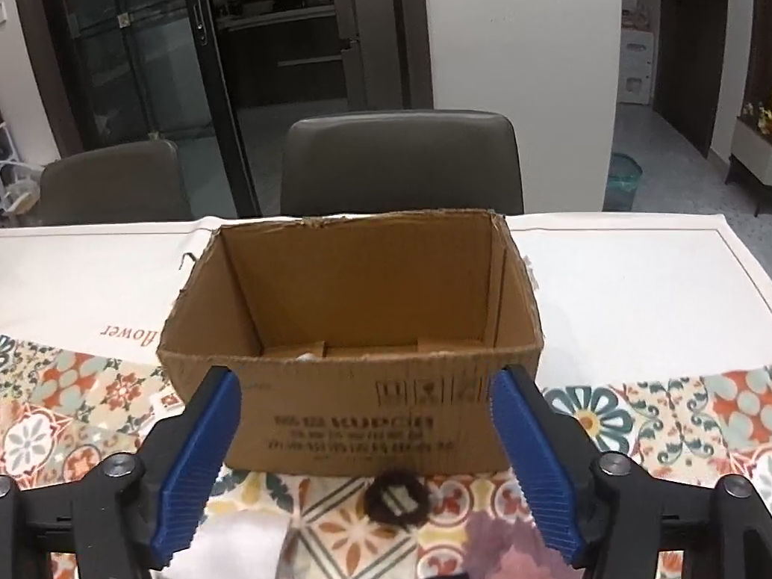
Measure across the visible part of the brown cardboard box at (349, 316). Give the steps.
Physical size ~ 20.1 cm
Edges: (346, 218), (354, 475)
Size in pixels = sqrt((354 - 346)**2 + (475 - 218)**2) = 257 px
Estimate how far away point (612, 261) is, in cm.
51.4
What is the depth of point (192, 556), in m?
0.252
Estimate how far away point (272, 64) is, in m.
3.255
